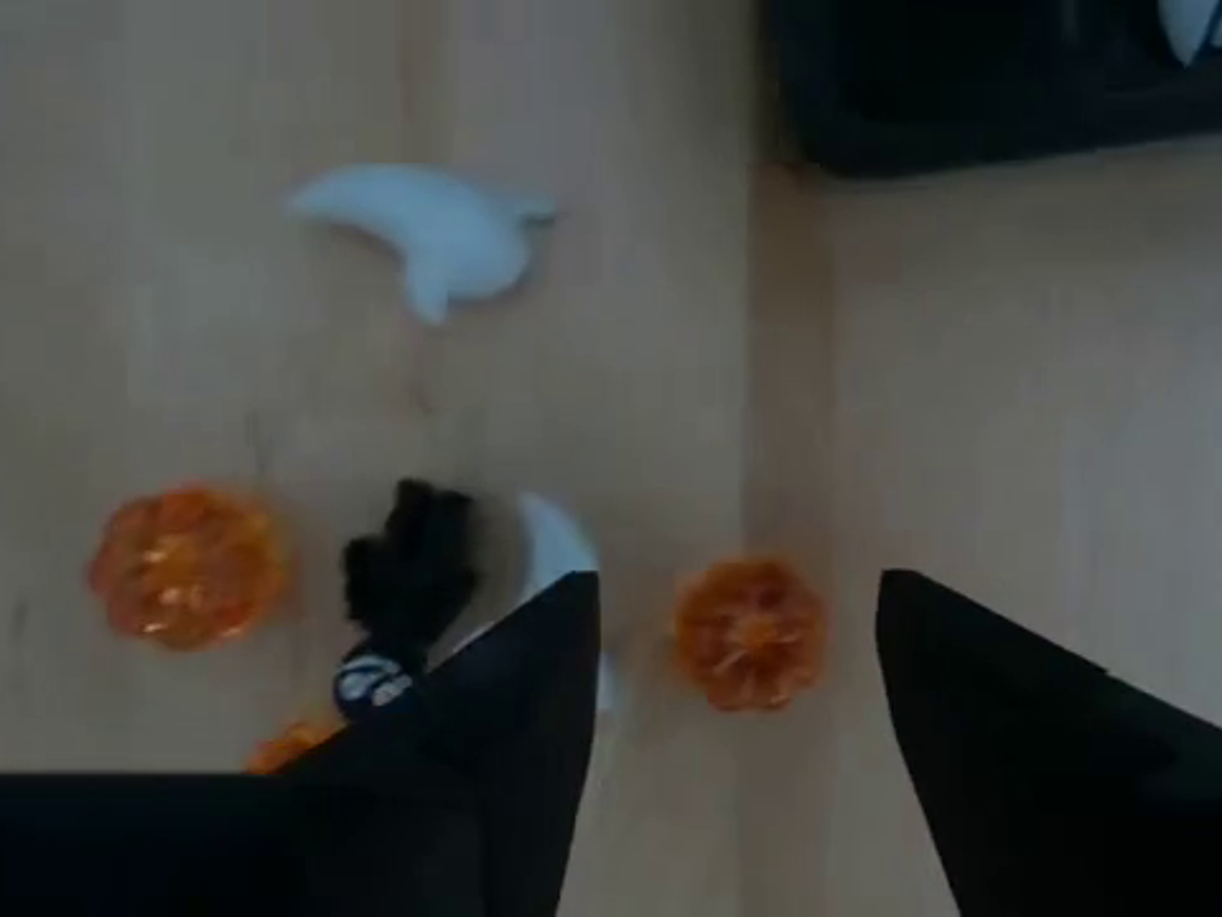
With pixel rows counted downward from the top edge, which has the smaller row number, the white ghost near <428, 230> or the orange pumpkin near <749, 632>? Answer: the white ghost
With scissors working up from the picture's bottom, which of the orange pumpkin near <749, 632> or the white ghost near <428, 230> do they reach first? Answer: the orange pumpkin
